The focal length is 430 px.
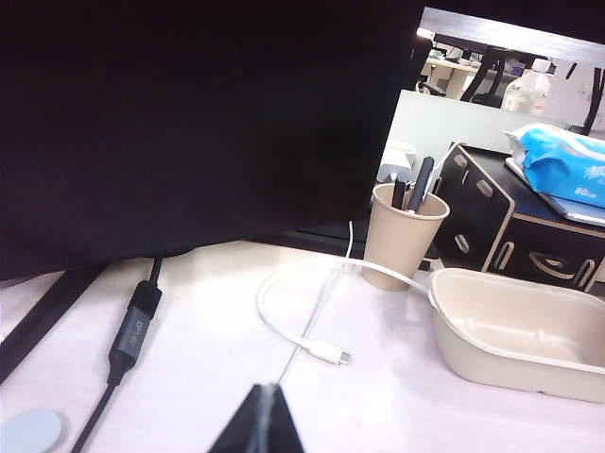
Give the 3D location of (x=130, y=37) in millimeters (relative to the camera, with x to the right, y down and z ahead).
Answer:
(-101, -108, 244)

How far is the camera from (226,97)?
0.298 m

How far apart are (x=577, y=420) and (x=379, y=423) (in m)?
0.164

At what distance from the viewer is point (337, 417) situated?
289 mm

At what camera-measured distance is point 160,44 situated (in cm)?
25.4

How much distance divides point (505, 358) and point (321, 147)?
22.2cm

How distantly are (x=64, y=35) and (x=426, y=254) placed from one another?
1.383 feet

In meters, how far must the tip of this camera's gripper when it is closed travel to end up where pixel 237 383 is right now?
0.218

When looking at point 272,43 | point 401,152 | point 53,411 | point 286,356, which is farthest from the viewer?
point 401,152

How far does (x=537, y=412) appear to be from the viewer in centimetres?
32.9

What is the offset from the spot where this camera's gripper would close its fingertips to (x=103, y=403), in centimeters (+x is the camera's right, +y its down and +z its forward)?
(-11.4, 6.7, 16.3)

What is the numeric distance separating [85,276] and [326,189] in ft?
0.731

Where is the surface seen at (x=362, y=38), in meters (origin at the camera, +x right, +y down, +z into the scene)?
(0.041, -0.150, 0.340)

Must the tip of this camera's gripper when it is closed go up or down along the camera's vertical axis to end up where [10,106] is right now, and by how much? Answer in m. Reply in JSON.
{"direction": "up", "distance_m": 0.102}

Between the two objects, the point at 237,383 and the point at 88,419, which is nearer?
the point at 88,419

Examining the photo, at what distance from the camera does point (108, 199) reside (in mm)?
287

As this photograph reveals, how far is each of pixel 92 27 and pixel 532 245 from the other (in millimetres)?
385

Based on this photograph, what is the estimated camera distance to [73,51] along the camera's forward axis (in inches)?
9.08

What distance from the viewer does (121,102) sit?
0.259 metres

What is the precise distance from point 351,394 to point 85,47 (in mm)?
276

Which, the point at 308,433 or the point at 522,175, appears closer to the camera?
the point at 308,433

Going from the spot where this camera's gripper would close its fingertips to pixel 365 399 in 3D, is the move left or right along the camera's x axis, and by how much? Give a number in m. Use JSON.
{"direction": "right", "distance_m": 0.048}

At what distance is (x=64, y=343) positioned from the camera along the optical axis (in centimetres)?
29.8

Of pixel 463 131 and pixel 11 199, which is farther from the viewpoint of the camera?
pixel 463 131

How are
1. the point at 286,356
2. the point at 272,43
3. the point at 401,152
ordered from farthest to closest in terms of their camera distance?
the point at 401,152 → the point at 286,356 → the point at 272,43

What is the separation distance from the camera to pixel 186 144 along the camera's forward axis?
0.299m

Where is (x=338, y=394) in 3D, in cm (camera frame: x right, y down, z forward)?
(2.0, 11.9, 30.7)
